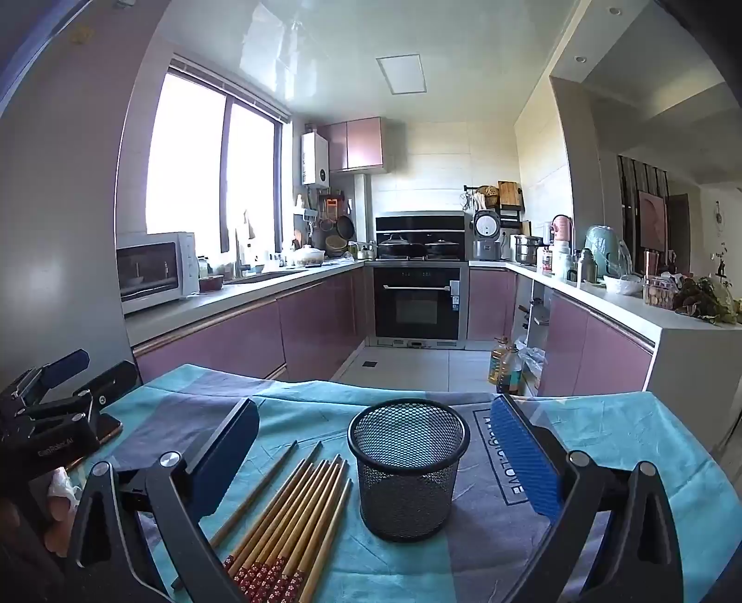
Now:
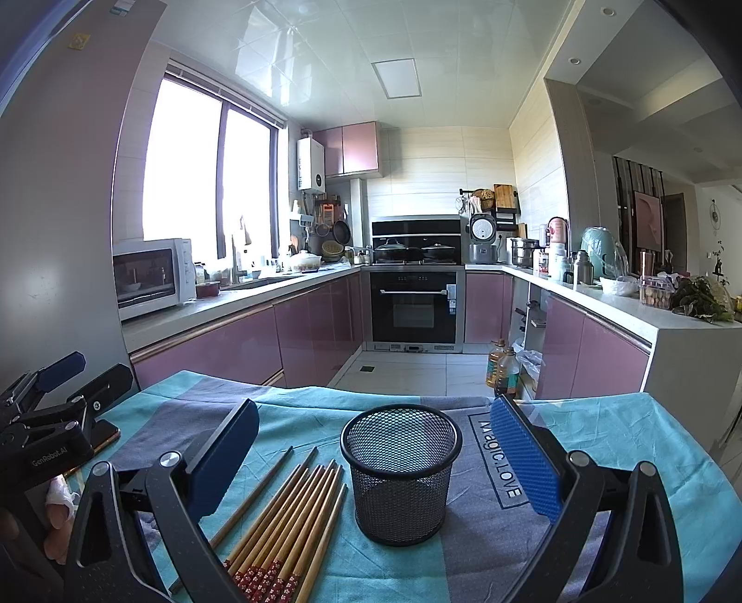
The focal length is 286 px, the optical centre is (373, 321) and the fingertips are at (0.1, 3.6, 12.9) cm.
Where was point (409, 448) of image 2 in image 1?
[415, 443]
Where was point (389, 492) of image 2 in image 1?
[396, 488]
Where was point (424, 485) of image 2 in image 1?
[431, 481]
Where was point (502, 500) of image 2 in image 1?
[506, 497]
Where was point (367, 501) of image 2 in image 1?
[373, 496]
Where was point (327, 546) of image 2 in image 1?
[331, 542]
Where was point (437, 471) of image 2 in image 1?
[444, 467]
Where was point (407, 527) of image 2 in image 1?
[413, 522]
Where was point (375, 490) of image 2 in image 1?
[382, 485]
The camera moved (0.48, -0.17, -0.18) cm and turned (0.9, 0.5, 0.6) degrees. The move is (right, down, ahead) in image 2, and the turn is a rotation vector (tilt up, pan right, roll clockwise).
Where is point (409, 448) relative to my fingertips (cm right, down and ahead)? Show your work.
In image 1: (415, 443)
Lens distortion: small
With the camera's turn undone = (415, 443) rotated by (-0.9, -0.5, -0.6) degrees = (414, 448)
Shift in x = 414 − 409 = 5 px, too small to triangulate
Depth by eye ≈ 21.3 cm
Right of the camera ≈ 2.8 cm
Down from the camera ≈ 10.2 cm
From the fingertips = (right, down, depth) − fingertips = (2.8, 10.2, 21.3) − (0.1, 3.6, 12.9) = (2.7, 6.6, 8.4) cm
Is that point where the fingertips would close? no
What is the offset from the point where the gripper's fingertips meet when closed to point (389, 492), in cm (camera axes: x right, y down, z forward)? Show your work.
In image 1: (396, 488)
Lens distortion: too large to triangulate
Depth by eye ≈ 16.5 cm
Right of the camera ≈ 1.0 cm
Down from the camera ≈ 11.3 cm
From the fingertips = (right, down, depth) − fingertips = (1.0, 11.3, 16.5) − (0.1, 3.6, 12.9) = (0.9, 7.7, 3.6) cm
Is that point where the fingertips would close? no
